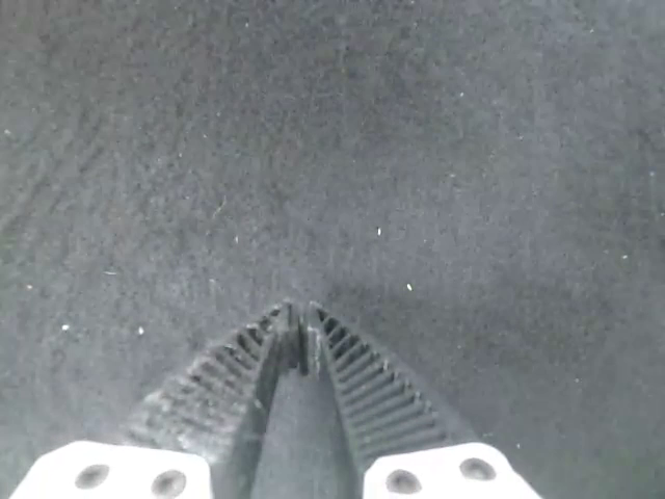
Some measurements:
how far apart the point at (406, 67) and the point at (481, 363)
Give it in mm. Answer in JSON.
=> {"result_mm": 92}
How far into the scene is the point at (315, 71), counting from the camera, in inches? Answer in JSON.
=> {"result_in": 5.7}
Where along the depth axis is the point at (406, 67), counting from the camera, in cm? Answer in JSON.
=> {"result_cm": 14.7}
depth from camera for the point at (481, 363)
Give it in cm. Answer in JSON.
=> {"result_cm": 13.7}
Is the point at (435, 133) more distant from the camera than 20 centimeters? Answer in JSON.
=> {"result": false}
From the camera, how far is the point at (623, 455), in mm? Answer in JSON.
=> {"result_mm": 137}
